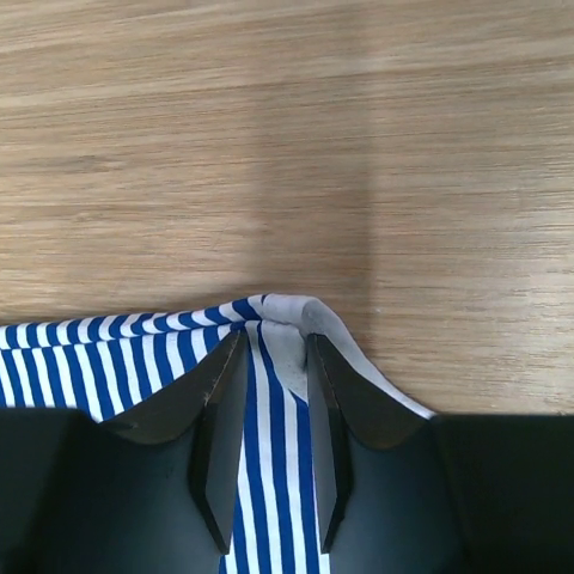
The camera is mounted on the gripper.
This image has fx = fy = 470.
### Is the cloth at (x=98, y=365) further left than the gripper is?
yes

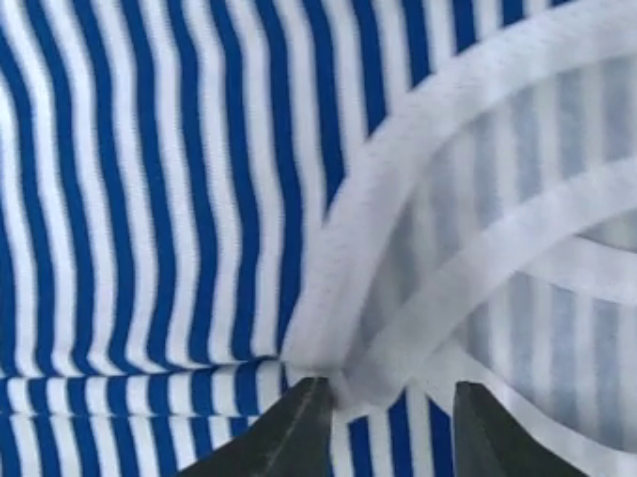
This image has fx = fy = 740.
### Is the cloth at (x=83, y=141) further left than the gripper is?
yes

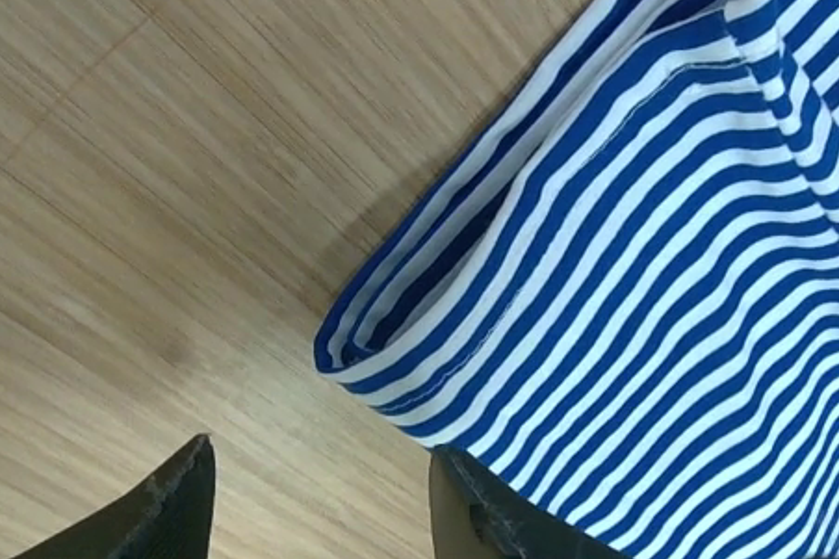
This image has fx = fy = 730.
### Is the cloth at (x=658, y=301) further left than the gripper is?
no

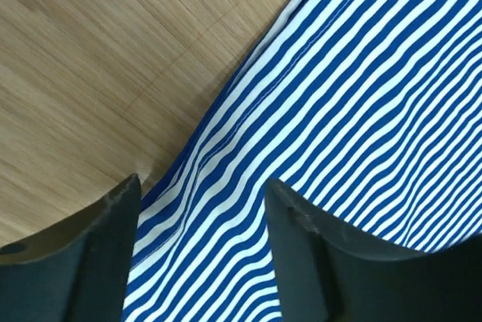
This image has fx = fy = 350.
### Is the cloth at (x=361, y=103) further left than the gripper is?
no

